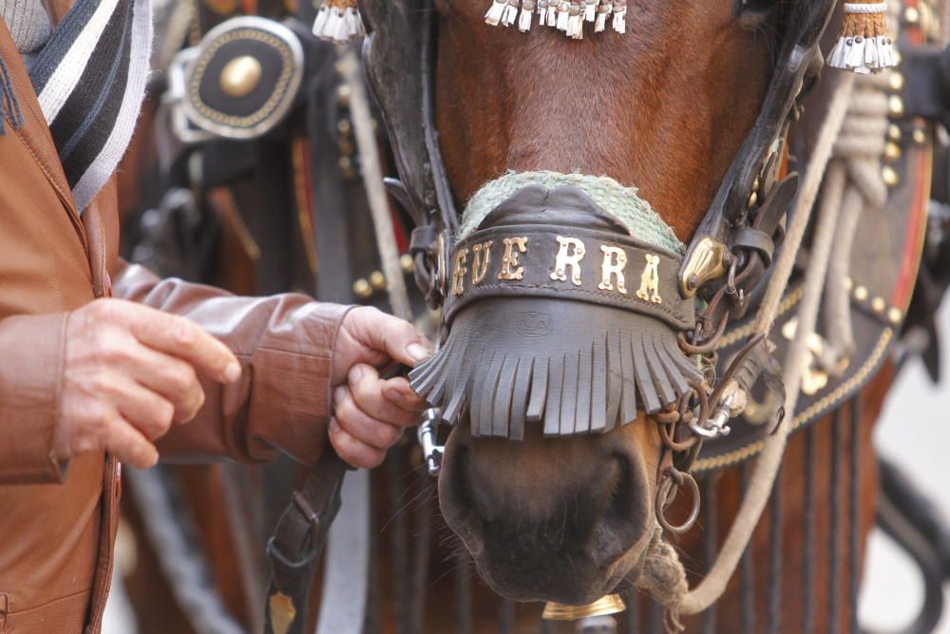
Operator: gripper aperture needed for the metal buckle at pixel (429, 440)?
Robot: Probably around 2 centimeters.
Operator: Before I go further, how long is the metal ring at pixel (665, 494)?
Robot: I'd say 5 centimeters.
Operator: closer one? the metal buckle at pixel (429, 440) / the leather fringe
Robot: I'd say the leather fringe.
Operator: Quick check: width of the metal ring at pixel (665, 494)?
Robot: Approximately 4 centimeters.
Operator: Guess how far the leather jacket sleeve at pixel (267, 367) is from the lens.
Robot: It's roughly 167 centimeters from the lens.
